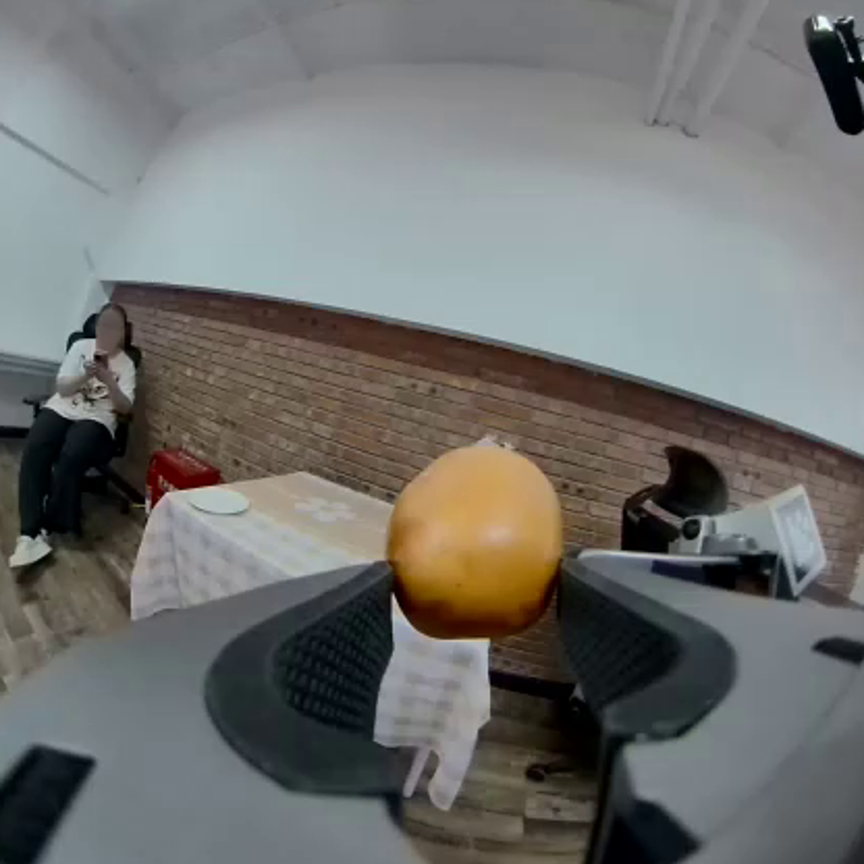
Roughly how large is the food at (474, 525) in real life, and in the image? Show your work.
Real span ≈ 6.4 cm
Edges: (474, 447), (474, 636)
Span in pixels = 636 - 447 = 189 px
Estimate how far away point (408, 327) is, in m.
1.312
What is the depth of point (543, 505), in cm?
10.4
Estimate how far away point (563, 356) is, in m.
1.115
